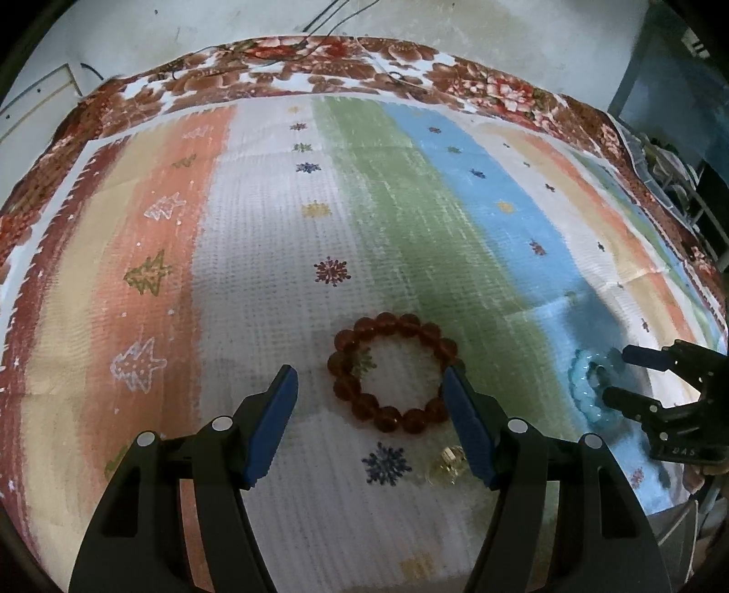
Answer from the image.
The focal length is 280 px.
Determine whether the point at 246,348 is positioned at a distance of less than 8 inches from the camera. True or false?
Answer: true
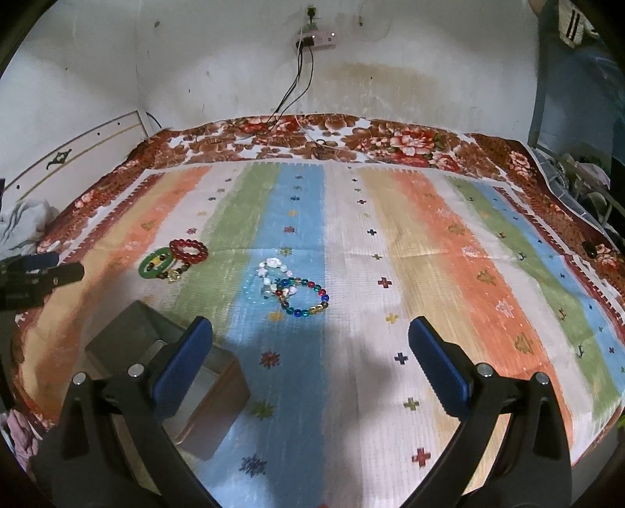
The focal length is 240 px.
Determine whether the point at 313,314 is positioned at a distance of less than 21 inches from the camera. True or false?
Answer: true
